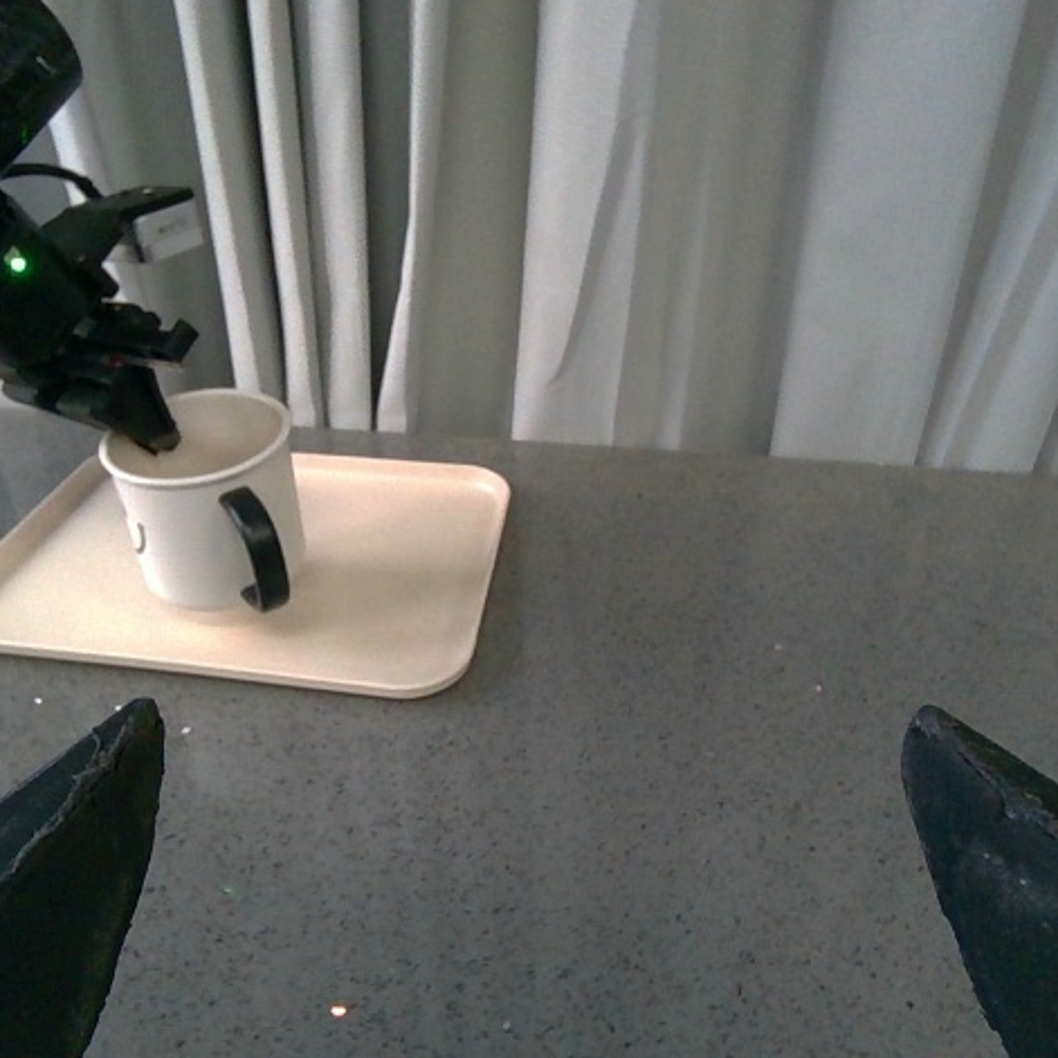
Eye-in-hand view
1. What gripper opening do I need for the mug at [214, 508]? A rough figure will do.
roughly 83 millimetres
